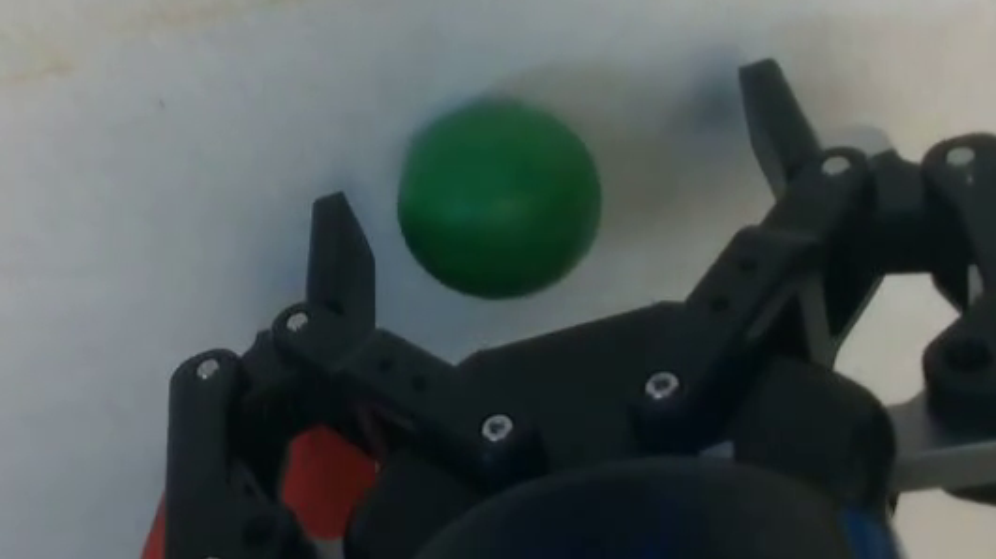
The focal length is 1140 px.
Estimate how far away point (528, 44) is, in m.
0.249
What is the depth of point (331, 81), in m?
0.259
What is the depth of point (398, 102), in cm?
26.1
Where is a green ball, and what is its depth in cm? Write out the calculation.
Pixel: (499, 199)
Endpoints: (398, 198), (599, 198)
Size in the image = 599 - 398 = 201 px
Real size: about 4.2 cm
Distance from the camera = focal length * real size / size in the image = 1140 * 4.2 / 201 = 23.8 cm
